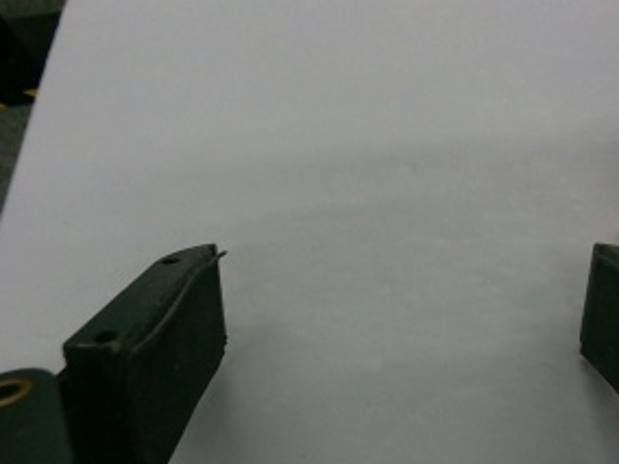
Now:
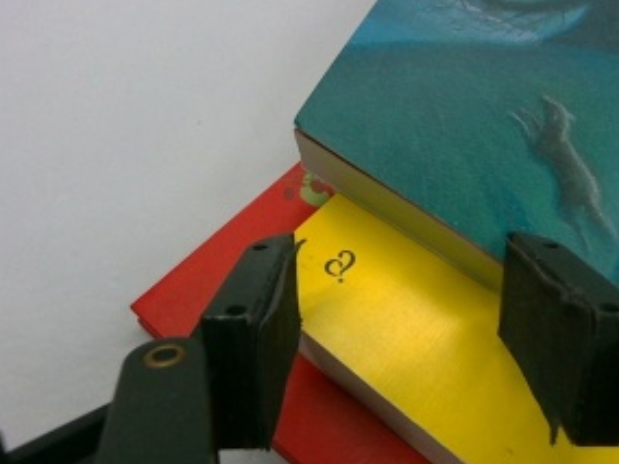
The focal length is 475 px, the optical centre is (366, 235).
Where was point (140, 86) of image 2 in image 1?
[566, 4]
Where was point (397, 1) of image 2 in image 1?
out of view
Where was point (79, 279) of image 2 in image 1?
[533, 193]
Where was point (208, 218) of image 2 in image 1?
out of view
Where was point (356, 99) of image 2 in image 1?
out of view
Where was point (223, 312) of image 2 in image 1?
on the gripper
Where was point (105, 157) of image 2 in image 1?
[540, 71]
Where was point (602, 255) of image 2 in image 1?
out of view
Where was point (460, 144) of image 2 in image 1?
out of view
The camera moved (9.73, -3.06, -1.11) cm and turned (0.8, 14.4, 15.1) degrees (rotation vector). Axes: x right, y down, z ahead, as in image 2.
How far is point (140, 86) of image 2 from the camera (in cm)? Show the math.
Match in image 1: (566, 4)
Lens distortion: small
Corrected for the turn = (566, 4) rotated by (-0.8, -14.4, -15.1) degrees = (376, -2)
Parallax in x = 376 - 140 = 236 px
Pixels from centre = 376 - 366 = 10 px
Depth = (focal length * move right - pixels from centre * move ahead) / parallax = (475 * 9.73 - 10 * (-1.11)) / 236 = (4621.75 - (-11.1)) / 236 = 4632.85 / 236 = 19.6 cm
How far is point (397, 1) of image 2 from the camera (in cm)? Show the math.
Match in image 1: out of view, so can't triangulate
Depth ~ 11.7 cm
